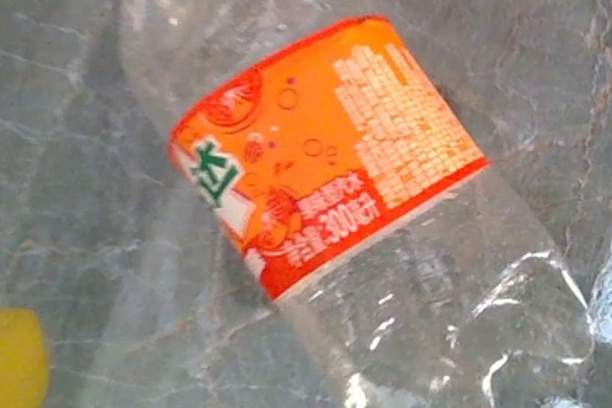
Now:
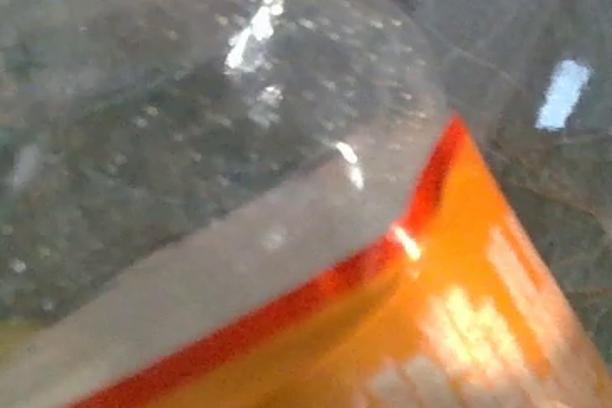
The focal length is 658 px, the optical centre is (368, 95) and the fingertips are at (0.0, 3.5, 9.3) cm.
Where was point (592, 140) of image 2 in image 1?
[485, 74]
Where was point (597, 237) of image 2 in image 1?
[491, 129]
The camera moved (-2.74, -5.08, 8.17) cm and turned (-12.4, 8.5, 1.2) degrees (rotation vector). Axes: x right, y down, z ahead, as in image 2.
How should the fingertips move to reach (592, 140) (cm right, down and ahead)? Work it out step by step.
Same point in image 1: (485, 74)
Lens distortion: small
Without the rotation = (485, 74) rotated by (12.4, -8.5, -1.2) degrees = (386, -72)
Parallax in y = -72 - 140 = -212 px
Pixels from centre = -72 - 95 = -167 px
Depth = (focal length · move down - pixels from centre · move ahead) / parallax = (658 · (-5.08) - (-167) · 8.17) / (-212) = (-3342.64 - (-1364.39)) / (-212) = -1978.25 / (-212) = 9.3 cm
Right of the camera = (x - centre x) · depth / focal length = (592 - 368) · 9.3 / 658 = 3.2 cm
Down from the camera = (y - centre y) · depth / focal length = (140 - 95) · 9.3 / 658 = 0.6 cm
From the fingertips = (right, down, depth) - fingertips = (3.2, 0.6, 9.3) - (0.0, 3.5, 9.3) = (3.2, -2.9, 0.0) cm
Would the fingertips close on that exact spot? no
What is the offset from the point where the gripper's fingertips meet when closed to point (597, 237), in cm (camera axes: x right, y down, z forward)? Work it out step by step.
Same point in image 1: (491, 129)
Lens distortion: small
Without the rotation = (491, 129) rotated by (12.4, -8.5, -1.2) degrees = (392, -16)
Parallax in y = -16 - 237 = -253 px
Pixels from centre = -16 - 95 = -111 px
Depth = (focal length · move down - pixels from centre · move ahead) / parallax = (658 · (-5.08) - (-111) · 8.17) / (-253) = (-3342.64 - (-906.87)) / (-253) = -2435.77 / (-253) = 9.6 cm
Right of the camera = (x - centre x) · depth / focal length = (597 - 368) · 9.6 / 658 = 3.3 cm
Down from the camera = (y - centre y) · depth / focal length = (237 - 95) · 9.6 / 658 = 2.1 cm
From the fingertips = (right, down, depth) - fingertips = (3.3, 2.1, 9.6) - (0.0, 3.5, 9.3) = (3.3, -1.4, 0.3) cm
Would the fingertips close on that exact spot? maybe
